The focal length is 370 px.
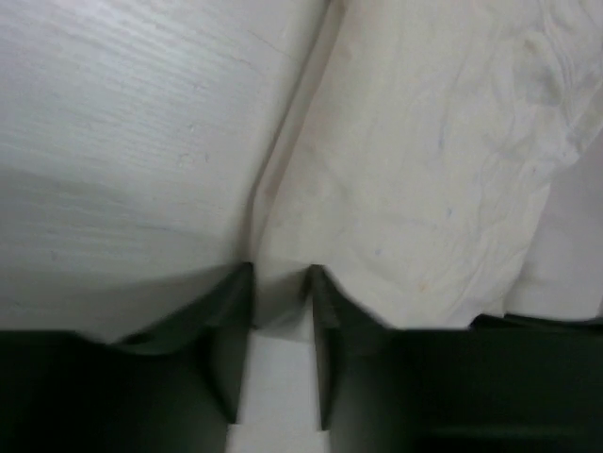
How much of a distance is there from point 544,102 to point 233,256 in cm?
25.1

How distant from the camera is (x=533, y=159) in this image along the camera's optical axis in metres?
0.28

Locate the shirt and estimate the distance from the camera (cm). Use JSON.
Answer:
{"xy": [424, 170], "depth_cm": 19.3}

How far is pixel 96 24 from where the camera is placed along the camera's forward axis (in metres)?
0.10

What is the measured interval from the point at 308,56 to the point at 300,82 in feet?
0.04

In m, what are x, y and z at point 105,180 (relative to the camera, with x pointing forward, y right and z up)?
(0.113, -0.058, 0.015)

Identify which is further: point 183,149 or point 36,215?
point 183,149

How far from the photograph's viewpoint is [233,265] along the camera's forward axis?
14.9 cm

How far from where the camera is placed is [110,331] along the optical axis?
12.5cm

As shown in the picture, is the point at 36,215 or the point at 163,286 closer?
the point at 36,215

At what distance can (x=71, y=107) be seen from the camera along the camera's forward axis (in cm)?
10.2

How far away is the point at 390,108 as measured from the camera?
0.16m

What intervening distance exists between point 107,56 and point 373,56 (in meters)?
0.10

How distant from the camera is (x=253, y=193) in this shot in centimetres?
14.4

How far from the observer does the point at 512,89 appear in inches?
8.85

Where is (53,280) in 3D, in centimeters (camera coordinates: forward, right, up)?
(11.1, -7.3, -1.5)

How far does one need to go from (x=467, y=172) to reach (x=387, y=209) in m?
0.08

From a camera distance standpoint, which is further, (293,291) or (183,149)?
(293,291)
